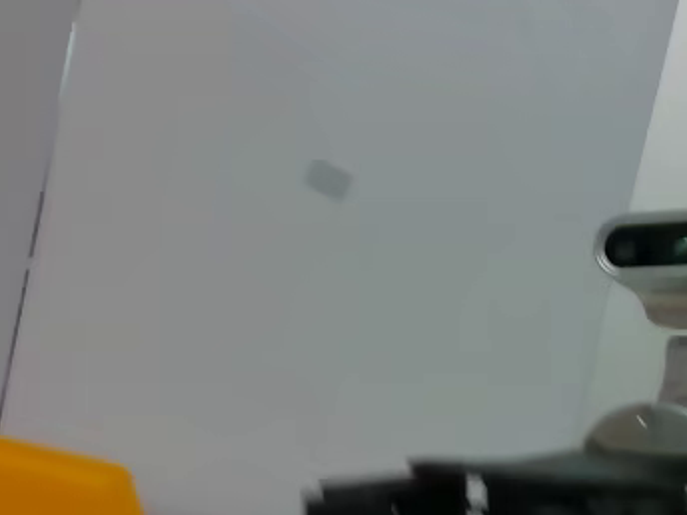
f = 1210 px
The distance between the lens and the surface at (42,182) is 0.881 meters.
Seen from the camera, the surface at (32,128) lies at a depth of 0.860 meters.
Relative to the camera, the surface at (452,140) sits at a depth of 0.831 meters.
